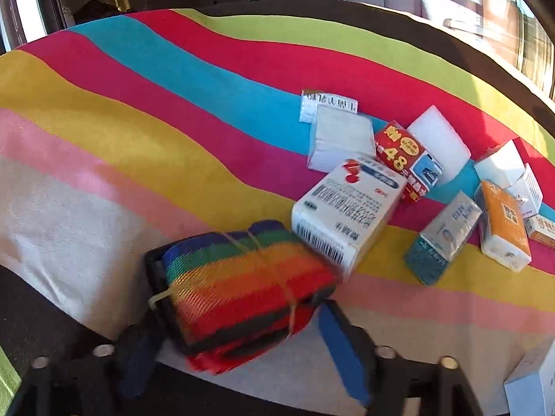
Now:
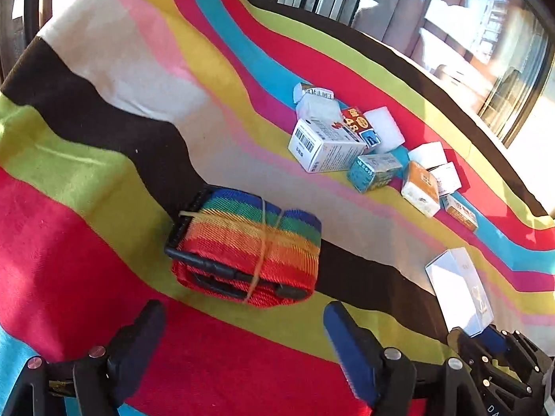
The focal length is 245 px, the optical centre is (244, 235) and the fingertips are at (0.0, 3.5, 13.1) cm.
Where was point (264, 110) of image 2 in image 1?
[259, 177]
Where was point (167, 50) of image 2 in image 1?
[61, 161]
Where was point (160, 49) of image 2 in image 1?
[51, 164]
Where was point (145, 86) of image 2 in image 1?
[51, 236]
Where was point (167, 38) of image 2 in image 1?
[53, 145]
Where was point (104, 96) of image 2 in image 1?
[12, 268]
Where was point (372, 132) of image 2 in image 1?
[427, 158]
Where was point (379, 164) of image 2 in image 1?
[454, 237]
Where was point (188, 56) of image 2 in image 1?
[99, 152]
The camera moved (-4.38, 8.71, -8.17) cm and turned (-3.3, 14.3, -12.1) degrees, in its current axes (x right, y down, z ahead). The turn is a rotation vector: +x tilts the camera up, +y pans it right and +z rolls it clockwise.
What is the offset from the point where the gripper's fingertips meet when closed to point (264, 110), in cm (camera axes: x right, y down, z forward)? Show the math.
In image 1: (259, 177)
Lens distortion: large, but it has little effect on this depth
Corrected for the turn = (259, 177) rotated by (3.3, -14.3, 12.1) degrees = (211, 159)
Shift in x = 211 - 264 = -53 px
Pixels from centre = 211 - 244 = -33 px
Depth = (focal length × move right - pixels from centre × move ahead) / shift = (245 × (-4.38) - (-33) × (-8.17)) / (-53) = (-1073.1 - 269.61) / (-53) = -1342.71 / (-53) = 25.3 cm
Right of the camera ≈ 2.3 cm
Down from the camera ≈ -14.4 cm
Offset = (right, down, depth) - fingertips = (2.3, -14.4, 25.3) - (0.0, 3.5, 13.1) = (2.3, -17.9, 12.2) cm
Between the fingers? no
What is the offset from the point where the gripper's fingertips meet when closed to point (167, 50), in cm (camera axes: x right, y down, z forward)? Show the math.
In image 1: (61, 161)
Lens distortion: too large to triangulate
Estimated depth ≈ 15.3 cm
Right of the camera ≈ -6.4 cm
Down from the camera ≈ -15.4 cm
Offset = (right, down, depth) - fingertips = (-6.4, -15.4, 15.3) - (0.0, 3.5, 13.1) = (-6.4, -18.9, 2.2) cm
Between the fingers? no
